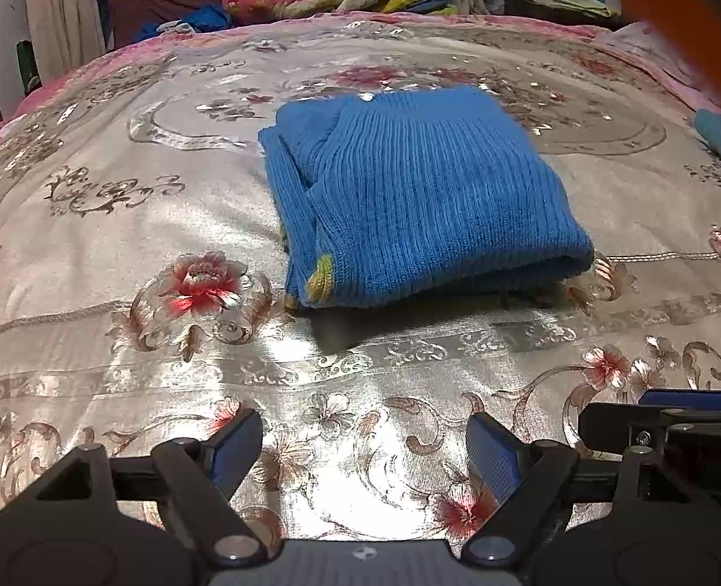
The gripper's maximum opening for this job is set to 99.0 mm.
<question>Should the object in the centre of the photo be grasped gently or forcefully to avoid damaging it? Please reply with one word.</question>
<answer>Gently</answer>
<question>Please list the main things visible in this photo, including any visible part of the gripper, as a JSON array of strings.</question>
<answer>["folded blue ribbed knit garment", "pale floral bedspread", "black gripper fingers", "assorted fabrics in the background"]</answer>
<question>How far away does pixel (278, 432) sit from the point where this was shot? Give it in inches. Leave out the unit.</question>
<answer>7.0</answer>
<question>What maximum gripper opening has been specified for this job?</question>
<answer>The maximum gripper opening specified is 99.0 mm.</answer>
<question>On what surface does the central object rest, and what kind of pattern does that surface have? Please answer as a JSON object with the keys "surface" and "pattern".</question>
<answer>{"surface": "bedspread", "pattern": "floral"}</answer>
